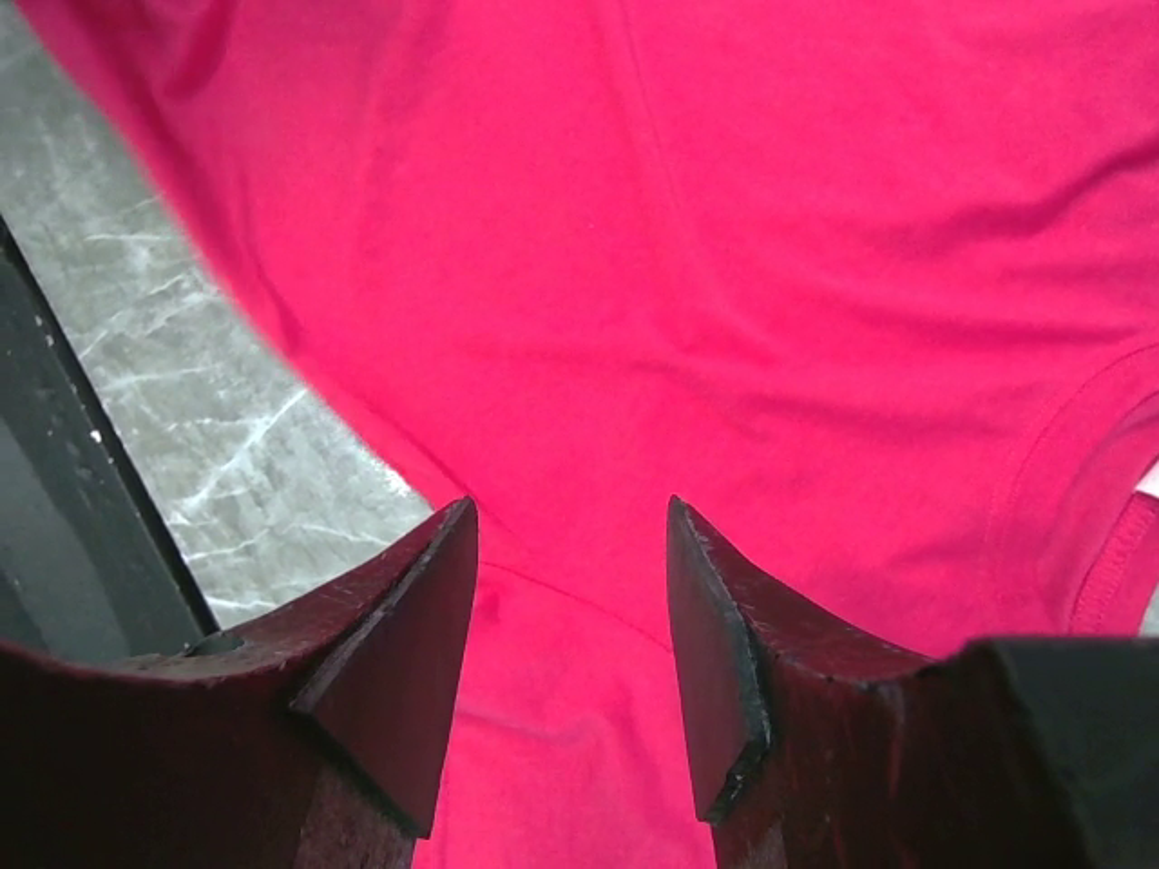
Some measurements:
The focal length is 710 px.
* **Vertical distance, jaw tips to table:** 16 cm
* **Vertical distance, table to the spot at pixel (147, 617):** 0 cm
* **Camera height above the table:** 31 cm
